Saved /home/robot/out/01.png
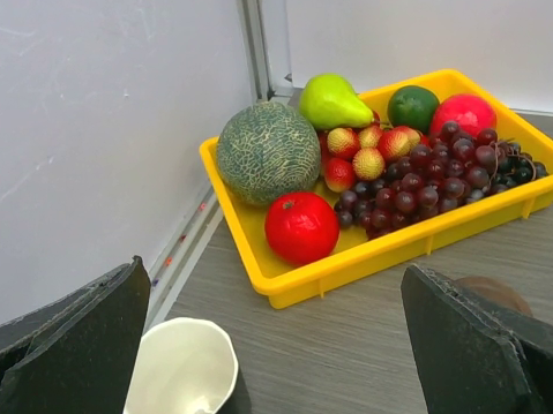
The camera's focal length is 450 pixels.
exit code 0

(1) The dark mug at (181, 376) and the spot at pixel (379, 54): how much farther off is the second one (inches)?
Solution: Around 12.8 inches, I think.
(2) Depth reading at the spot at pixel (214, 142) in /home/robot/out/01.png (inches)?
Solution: Its depth is about 22.0 inches.
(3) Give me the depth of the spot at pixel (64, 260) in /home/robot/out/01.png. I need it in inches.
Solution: I'd estimate 16.8 inches.
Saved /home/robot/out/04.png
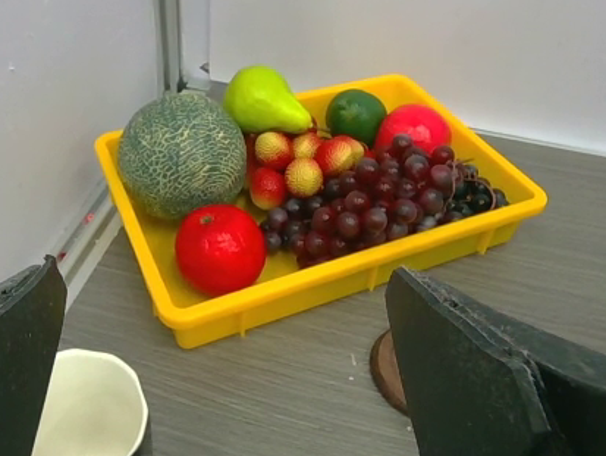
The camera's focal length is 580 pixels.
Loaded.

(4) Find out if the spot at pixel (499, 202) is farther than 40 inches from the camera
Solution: No
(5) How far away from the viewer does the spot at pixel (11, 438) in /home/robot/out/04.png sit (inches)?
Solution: Around 4.2 inches.
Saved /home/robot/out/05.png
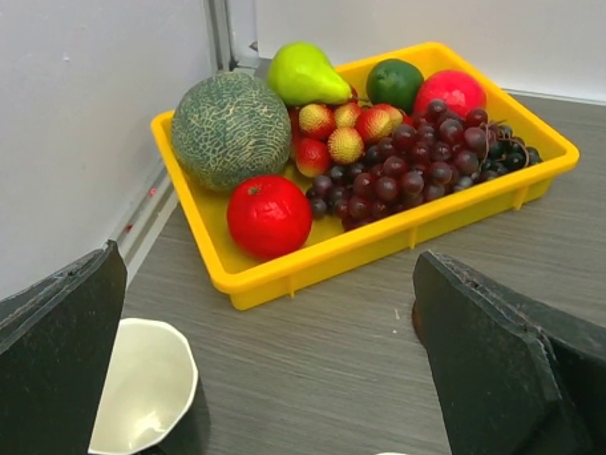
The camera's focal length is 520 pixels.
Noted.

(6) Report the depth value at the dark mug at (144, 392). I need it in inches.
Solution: Approximately 14.2 inches.
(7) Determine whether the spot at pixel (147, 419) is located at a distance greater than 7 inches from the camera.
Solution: Yes
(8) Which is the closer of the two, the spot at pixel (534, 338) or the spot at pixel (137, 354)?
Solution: the spot at pixel (534, 338)
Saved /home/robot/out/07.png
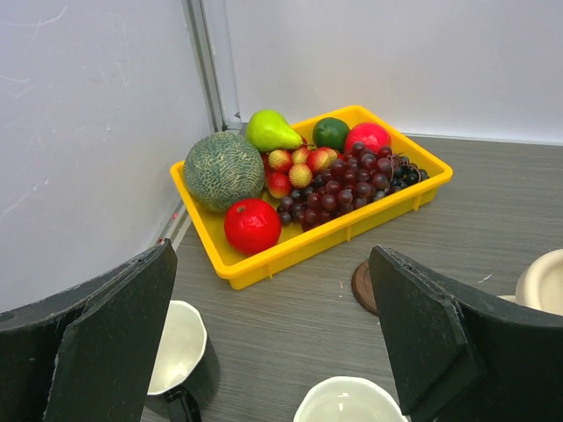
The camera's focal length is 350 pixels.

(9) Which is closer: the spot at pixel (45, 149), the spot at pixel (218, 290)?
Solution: The spot at pixel (45, 149) is closer.
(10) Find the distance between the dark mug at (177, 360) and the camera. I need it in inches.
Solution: Its depth is about 14.0 inches.
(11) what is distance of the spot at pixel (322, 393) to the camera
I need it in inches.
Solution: Roughly 10.2 inches.
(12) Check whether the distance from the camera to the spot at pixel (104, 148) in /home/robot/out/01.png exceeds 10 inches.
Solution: Yes
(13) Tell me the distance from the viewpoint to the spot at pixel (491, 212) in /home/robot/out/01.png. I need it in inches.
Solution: Around 18.3 inches.
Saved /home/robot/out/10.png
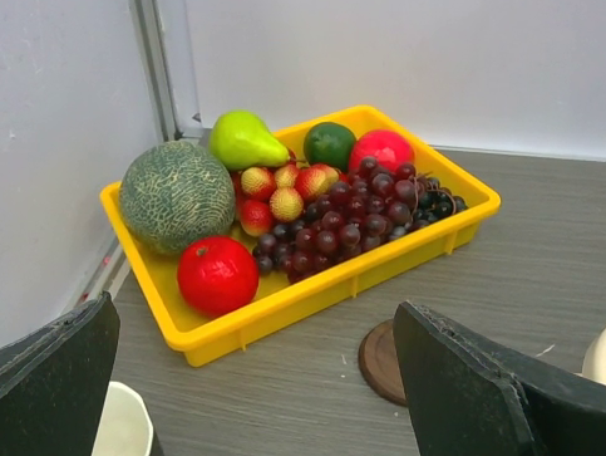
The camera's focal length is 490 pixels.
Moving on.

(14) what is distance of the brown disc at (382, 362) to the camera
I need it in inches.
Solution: Its depth is about 17.0 inches.
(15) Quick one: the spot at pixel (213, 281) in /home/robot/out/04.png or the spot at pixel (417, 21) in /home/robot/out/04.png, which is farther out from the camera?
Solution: The spot at pixel (417, 21) in /home/robot/out/04.png is further.
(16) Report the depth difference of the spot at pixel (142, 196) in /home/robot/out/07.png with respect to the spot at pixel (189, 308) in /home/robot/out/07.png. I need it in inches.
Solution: 8.8 inches more distance.
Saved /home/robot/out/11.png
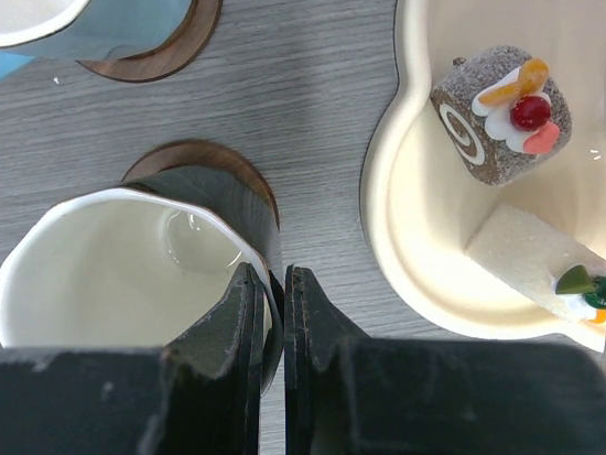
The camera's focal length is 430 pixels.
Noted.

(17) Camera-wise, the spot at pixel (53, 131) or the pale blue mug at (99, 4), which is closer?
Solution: The nearer one is the pale blue mug at (99, 4).
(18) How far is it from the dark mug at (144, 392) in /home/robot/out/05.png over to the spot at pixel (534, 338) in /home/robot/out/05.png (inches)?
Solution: Somewhere around 12.9 inches.
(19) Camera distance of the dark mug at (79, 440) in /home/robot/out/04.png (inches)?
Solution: 14.4 inches.
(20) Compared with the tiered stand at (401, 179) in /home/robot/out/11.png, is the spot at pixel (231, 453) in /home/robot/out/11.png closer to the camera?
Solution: Yes
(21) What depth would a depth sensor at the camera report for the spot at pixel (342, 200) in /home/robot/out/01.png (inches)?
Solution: Estimated at 19.8 inches.
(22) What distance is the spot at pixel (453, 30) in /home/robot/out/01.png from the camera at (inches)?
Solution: Roughly 24.7 inches.
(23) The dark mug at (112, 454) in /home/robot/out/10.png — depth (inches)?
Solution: The depth is 13.0 inches.
